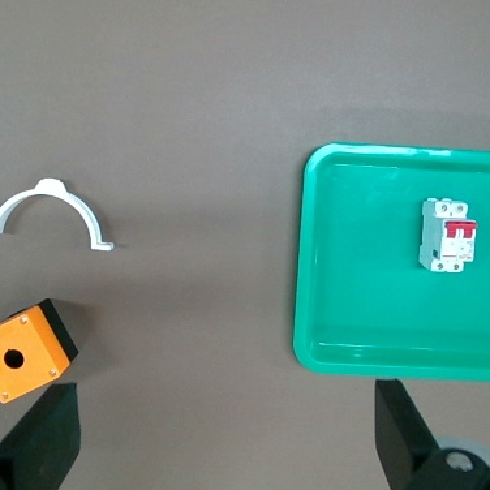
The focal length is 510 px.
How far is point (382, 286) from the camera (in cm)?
59.1
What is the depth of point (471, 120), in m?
0.574
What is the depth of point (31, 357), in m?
0.527
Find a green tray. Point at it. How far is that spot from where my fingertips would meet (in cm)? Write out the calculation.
Where the fingertips would meet: at (226, 390), depth ≈ 16.4 cm
Green tray: at (374, 314), depth ≈ 59.4 cm
Ahead = object depth - fingertip depth = 59.4 - 16.4 = 43.0 cm
Right of the fingertips ≈ 14.6 cm
Down from the fingertips ≈ 6.8 cm
Straight-line distance = √(ahead² + right² + down²) = √(43.0² + 14.6² + 6.8²) = 45.9 cm
